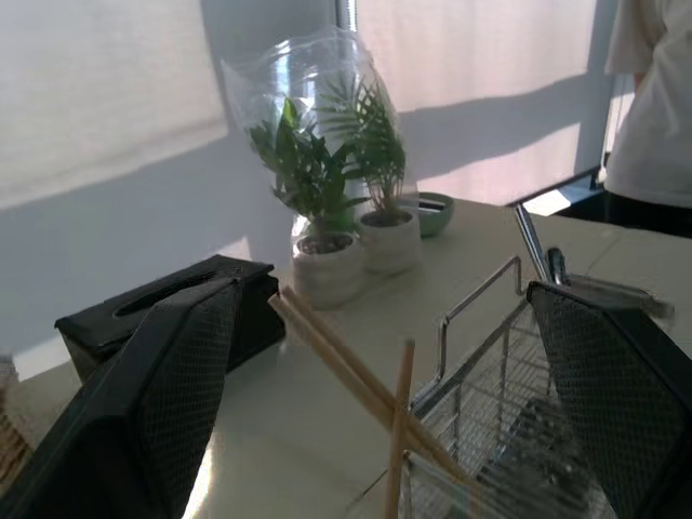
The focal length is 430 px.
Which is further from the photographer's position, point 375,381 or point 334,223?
point 334,223

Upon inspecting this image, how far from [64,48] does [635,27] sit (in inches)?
41.57

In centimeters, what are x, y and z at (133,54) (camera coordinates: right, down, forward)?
(-33.1, -32.2, 65.6)

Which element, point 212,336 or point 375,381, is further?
point 375,381

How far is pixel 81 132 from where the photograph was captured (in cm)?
63.5

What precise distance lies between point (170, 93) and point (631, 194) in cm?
93.4

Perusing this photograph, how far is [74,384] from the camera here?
47.9 centimetres

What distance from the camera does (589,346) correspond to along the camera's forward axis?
0.255 ft

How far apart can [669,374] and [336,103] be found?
0.547 meters

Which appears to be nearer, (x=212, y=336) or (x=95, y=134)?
(x=212, y=336)

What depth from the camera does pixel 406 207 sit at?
2.162 ft

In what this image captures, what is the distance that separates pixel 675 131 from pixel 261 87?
2.755 feet

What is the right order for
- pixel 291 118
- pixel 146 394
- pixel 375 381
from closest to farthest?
pixel 146 394 → pixel 375 381 → pixel 291 118

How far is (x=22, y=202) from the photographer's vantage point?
606 mm

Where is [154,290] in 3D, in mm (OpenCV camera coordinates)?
(-213, 32, 471)

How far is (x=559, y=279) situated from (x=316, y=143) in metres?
0.362

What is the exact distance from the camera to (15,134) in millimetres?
583

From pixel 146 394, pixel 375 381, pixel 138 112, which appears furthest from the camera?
pixel 138 112

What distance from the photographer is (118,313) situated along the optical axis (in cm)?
43.7

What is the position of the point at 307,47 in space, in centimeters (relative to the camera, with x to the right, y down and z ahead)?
(-4.9, -26.8, 53.1)

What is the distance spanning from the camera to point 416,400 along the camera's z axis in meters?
0.209

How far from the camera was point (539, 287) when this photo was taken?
100 mm
